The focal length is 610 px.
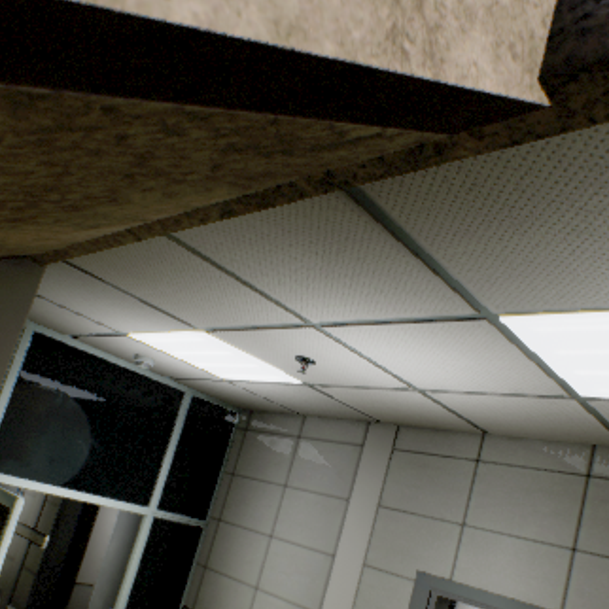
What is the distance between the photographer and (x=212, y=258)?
2685mm

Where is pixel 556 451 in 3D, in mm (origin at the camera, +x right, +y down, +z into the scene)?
(1735, 1012, 3958)

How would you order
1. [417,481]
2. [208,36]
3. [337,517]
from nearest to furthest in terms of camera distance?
[208,36]
[417,481]
[337,517]

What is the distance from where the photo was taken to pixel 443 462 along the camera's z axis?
4.52 m

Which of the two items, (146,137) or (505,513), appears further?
(505,513)

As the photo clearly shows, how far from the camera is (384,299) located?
8.41 feet

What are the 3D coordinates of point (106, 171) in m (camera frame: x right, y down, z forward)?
(-0.39, -0.25, 1.30)

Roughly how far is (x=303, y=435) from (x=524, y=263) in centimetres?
403

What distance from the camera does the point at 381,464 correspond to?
487cm

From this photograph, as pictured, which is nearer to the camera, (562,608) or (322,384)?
(562,608)

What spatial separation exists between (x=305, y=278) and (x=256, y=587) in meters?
3.79

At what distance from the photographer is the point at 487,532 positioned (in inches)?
158

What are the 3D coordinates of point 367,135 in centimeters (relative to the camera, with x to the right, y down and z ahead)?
(13, -32, 128)

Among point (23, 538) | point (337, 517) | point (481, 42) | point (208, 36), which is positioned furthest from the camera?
point (23, 538)

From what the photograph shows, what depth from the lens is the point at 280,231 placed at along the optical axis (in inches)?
89.1

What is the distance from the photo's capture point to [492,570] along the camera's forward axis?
3.86 meters

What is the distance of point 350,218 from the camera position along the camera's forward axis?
2030mm

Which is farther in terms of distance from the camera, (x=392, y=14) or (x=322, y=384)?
(x=322, y=384)

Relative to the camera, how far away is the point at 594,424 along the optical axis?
3.36 metres

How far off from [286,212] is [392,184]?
455mm

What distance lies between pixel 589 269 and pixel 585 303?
246mm

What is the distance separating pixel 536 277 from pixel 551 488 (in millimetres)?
2441

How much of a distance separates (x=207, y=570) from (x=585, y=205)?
5.37 metres
